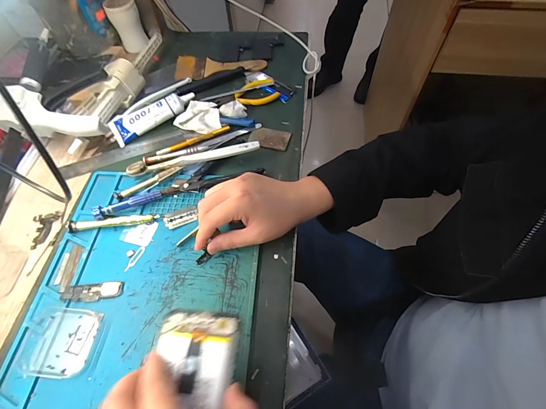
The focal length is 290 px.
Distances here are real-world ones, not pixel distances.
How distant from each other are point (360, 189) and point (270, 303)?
18.7 cm

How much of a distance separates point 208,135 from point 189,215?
0.450 ft

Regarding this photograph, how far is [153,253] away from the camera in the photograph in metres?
0.356

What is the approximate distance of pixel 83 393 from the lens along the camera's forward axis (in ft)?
0.927

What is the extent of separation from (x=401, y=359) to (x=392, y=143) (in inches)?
11.74

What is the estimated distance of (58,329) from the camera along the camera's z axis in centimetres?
31.0

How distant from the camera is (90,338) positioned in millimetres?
307

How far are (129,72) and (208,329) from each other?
1.409 ft

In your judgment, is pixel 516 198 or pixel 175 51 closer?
pixel 516 198

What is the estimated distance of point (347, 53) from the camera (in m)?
1.564

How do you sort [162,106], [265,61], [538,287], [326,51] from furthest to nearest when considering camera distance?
[326,51] > [265,61] > [162,106] > [538,287]

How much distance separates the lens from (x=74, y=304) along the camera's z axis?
1.059ft

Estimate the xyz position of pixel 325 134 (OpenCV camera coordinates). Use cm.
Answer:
(31.0, -41.5, 173.1)

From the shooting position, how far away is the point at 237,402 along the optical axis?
0.705 ft

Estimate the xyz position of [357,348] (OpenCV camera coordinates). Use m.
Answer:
(0.150, 0.258, 0.520)

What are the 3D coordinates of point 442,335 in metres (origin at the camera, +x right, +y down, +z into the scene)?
(0.203, 0.157, 0.349)

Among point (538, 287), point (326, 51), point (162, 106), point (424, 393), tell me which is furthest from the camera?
point (326, 51)

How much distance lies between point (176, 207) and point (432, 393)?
0.379 metres

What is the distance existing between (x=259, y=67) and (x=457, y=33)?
1.450ft

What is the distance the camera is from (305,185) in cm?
35.1

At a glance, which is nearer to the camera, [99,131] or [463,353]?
[463,353]

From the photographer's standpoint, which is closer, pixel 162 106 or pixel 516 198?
pixel 516 198

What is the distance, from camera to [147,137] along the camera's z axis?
457 mm
